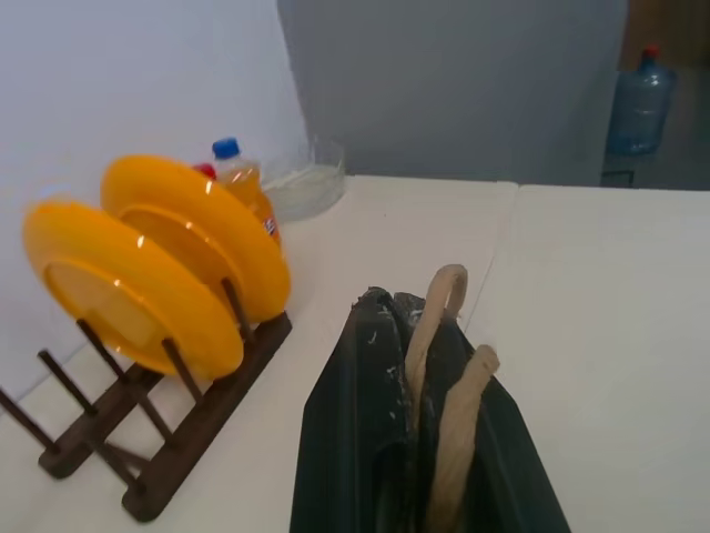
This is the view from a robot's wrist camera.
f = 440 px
Question: Is the distance from the camera to the point at (x=520, y=280) greater than the distance to the point at (x=211, y=453)?
Answer: yep

Question: depth of the point at (x=122, y=164) relative to the point at (x=87, y=214), how much more
Answer: ~68 mm

Question: What depth does the camera see the point at (x=162, y=164) at?
Answer: ~319 mm

Question: The point at (x=520, y=280) to the point at (x=87, y=214), how far?
Answer: ~384 mm

Question: What's the camera's distance to the point at (x=261, y=42)?
Answer: ~704 mm

Question: If you stretched a string from the point at (x=122, y=164) straight to the point at (x=261, y=42), how long would it be?
Answer: ~469 mm

Question: So how far away from us is the point at (x=226, y=169) in this picture?
Answer: ~495 mm

